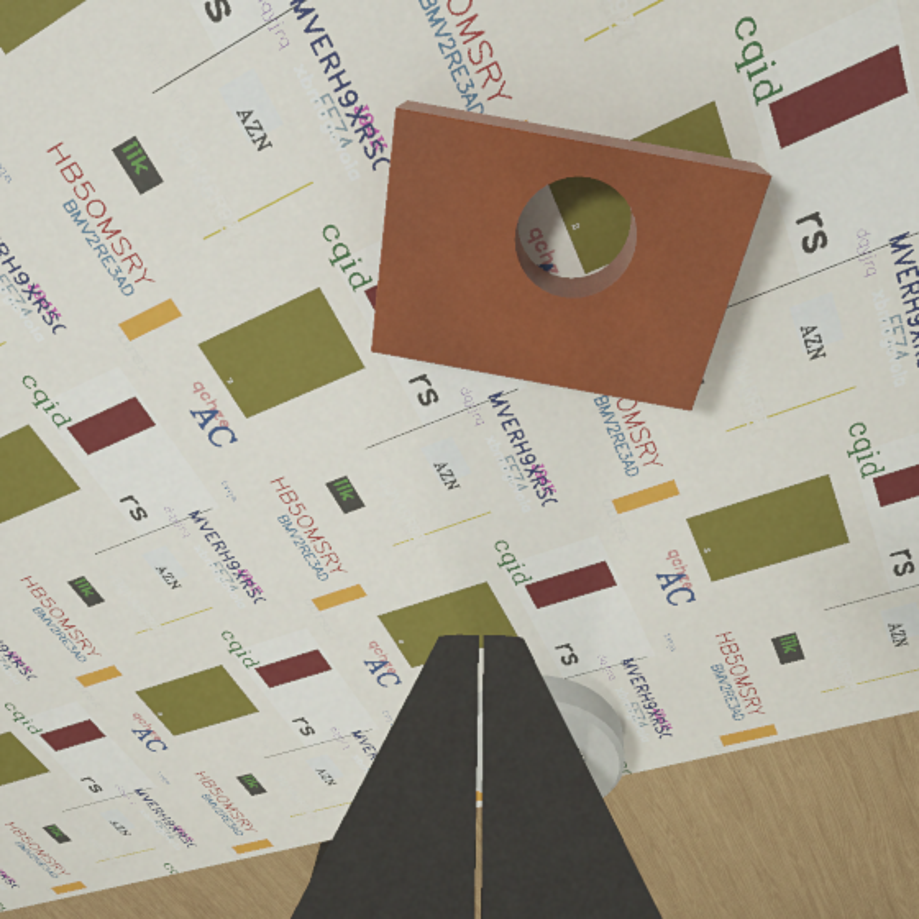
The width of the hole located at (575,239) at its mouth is 43 millimeters.
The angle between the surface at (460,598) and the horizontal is 0 degrees.
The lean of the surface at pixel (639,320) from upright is 90 degrees.
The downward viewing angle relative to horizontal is 59 degrees.
